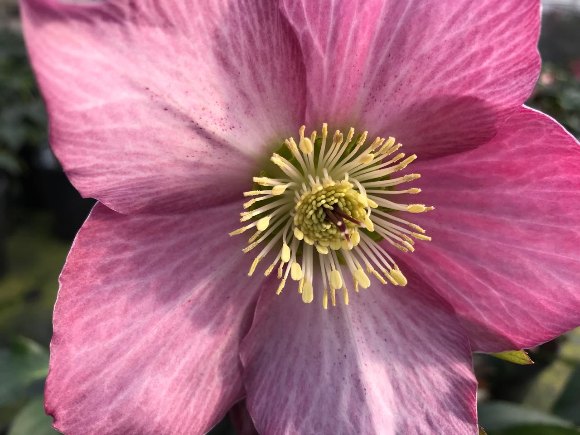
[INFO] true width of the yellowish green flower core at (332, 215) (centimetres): 2.8
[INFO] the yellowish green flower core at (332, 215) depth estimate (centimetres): 9.7
